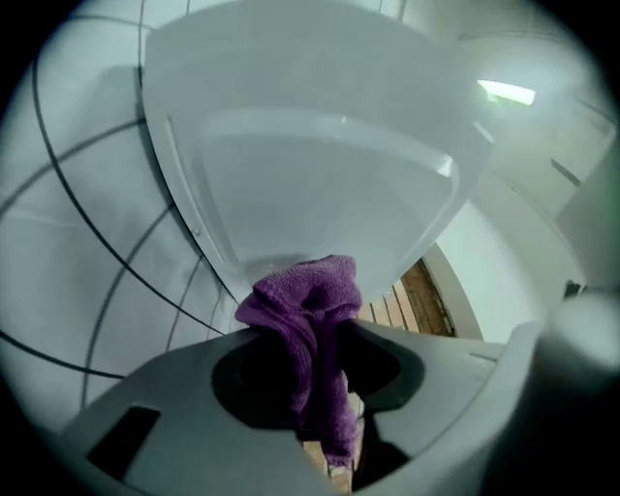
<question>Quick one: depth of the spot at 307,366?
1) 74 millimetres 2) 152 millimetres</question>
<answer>1</answer>
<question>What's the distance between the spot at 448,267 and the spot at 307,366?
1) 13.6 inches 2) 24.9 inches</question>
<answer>2</answer>
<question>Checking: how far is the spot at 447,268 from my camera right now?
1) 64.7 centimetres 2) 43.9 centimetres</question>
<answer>2</answer>
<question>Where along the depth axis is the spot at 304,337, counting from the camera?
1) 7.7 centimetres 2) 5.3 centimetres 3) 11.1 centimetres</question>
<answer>1</answer>
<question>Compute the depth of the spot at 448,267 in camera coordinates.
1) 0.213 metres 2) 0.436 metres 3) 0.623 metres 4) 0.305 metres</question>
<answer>2</answer>
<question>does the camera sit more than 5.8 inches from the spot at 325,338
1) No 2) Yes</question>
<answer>1</answer>
